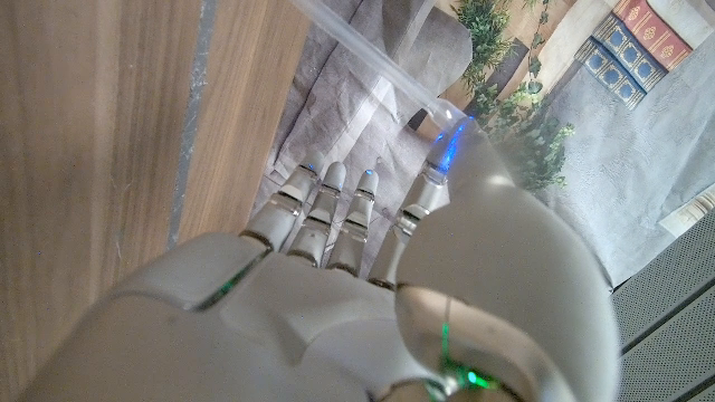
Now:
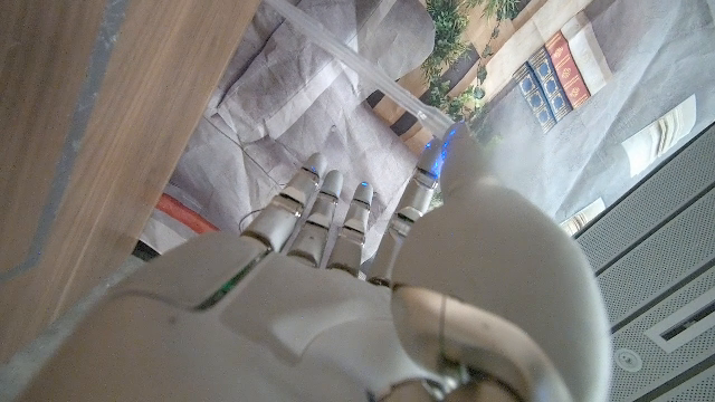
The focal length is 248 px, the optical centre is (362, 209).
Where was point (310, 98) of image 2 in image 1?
[352, 137]
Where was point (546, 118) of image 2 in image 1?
[631, 92]
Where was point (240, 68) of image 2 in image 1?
[288, 126]
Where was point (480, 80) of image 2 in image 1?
[534, 73]
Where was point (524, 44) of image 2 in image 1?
[584, 17]
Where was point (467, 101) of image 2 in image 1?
[521, 99]
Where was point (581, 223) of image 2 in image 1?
[708, 206]
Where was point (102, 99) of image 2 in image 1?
[188, 196]
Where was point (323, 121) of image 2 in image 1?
[368, 155]
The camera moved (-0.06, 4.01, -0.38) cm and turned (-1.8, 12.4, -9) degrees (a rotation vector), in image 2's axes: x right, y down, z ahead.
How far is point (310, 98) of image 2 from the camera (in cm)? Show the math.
Same point in image 1: (352, 137)
Lens distortion: small, but non-square pixels can throw off triangulation
Depth ≈ 46.7 cm
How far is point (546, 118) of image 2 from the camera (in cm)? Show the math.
Same point in image 1: (631, 92)
Lens distortion: small, but non-square pixels can throw off triangulation
Depth ≈ 50.5 cm
